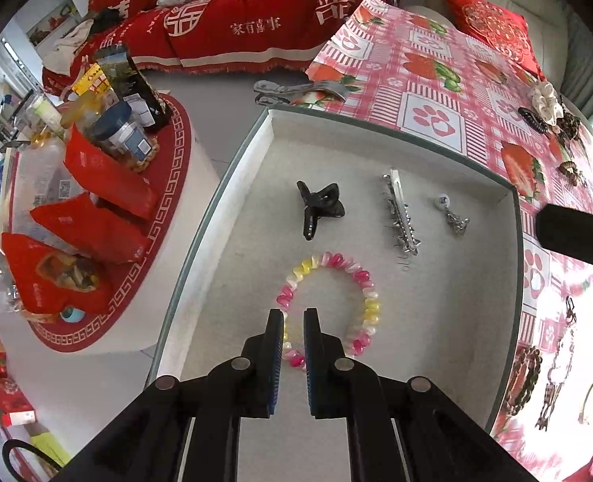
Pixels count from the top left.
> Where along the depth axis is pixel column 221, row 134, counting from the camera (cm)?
89.9 centimeters.
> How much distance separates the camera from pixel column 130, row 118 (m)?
Approximately 0.345 meters.
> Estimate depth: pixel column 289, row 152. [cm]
Its depth is about 18.3 centimeters.
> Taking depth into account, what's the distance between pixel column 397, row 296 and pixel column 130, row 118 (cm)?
I get 50.5 centimeters.
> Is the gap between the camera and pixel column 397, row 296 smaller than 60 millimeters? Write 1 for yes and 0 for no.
0
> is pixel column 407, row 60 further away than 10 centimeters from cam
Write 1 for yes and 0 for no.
1
